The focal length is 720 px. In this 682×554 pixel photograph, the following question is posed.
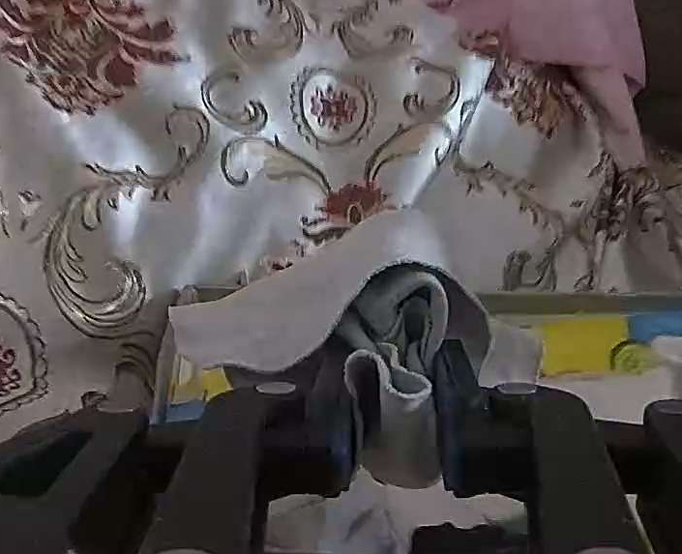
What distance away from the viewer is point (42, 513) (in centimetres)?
7.1

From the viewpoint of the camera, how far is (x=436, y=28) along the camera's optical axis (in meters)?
0.589

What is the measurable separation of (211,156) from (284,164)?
0.049m

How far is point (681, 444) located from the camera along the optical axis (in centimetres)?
8.5

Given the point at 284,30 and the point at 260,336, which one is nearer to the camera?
the point at 260,336

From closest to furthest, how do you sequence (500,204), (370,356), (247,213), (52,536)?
(52,536), (370,356), (247,213), (500,204)

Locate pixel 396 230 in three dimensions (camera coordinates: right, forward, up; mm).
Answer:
(11, 150, 10)

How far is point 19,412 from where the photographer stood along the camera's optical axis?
12.34 inches

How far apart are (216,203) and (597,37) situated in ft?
1.382

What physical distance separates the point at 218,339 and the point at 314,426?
5.2 centimetres

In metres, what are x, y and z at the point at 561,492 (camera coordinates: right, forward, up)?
(0.024, 0.076, -0.025)

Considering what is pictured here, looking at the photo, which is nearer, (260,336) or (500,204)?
(260,336)

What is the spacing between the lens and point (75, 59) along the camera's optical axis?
1.541 ft

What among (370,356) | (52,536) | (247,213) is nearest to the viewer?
(52,536)

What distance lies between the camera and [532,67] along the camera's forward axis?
630 millimetres

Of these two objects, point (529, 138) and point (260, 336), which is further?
point (529, 138)

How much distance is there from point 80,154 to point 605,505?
0.406 meters

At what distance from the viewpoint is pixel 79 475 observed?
8.1cm

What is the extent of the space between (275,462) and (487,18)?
694mm

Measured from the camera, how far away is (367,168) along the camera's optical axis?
479mm

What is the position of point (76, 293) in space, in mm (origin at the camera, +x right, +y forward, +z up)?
(-141, 369, -11)

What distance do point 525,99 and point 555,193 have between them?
0.098 m

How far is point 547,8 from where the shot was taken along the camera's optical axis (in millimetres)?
645
